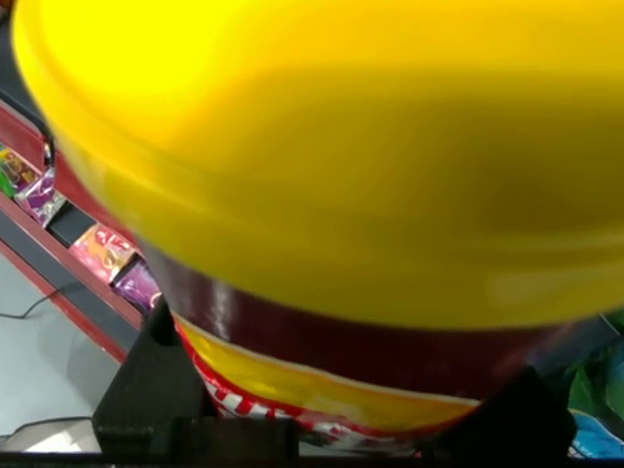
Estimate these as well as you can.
Estimate the extra distance from the camera to the spot at pixel column 94, row 368 compared with the spot at pixel column 594, row 394.
A: 87cm B: 164cm
Answer:
A
How far back from the lens is the spot at pixel column 16, row 284?
A: 118cm B: 249cm C: 1116cm D: 527cm
Answer:
A
What distance separates the spot at pixel column 11, row 436 from the camera?
A: 201cm B: 400cm C: 101cm
Answer:
C
How far off is the spot at pixel column 31, row 268 from whoever took this picture?
A: 113cm B: 205cm
Answer:
A
Find the depth of the spot at pixel column 91, row 381.
A: 55cm B: 215cm C: 109cm
Answer:
C
